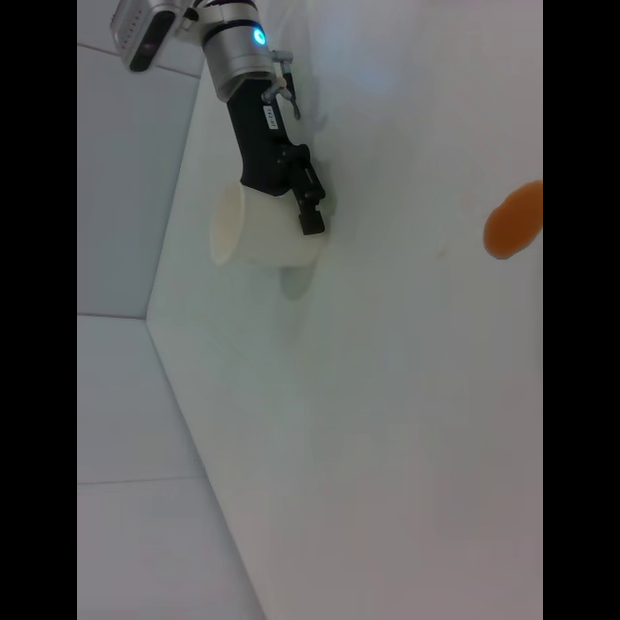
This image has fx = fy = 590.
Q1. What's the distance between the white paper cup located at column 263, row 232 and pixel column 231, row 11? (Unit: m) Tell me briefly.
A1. Close to 0.182 meters.

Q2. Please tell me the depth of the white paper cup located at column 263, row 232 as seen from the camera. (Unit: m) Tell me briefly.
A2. 0.474 meters, roughly.

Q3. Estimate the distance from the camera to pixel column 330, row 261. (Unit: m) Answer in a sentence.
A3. I'd estimate 0.491 meters.

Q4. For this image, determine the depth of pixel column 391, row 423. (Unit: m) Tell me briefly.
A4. 0.401 meters from the camera.

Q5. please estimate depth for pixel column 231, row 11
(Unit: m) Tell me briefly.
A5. Approximately 0.484 meters.

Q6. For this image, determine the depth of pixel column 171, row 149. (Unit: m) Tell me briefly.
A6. About 0.869 meters from the camera.

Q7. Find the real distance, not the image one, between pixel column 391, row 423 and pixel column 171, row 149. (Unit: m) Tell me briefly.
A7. About 0.622 meters, straight-line.

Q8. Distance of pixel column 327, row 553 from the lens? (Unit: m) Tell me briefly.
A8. 0.450 meters from the camera.

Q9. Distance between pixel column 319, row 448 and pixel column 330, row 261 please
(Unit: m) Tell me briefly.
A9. 0.153 meters

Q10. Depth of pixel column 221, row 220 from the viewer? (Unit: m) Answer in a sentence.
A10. Its depth is about 0.504 meters.

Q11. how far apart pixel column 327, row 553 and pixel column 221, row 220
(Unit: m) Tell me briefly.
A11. roughly 0.281 meters

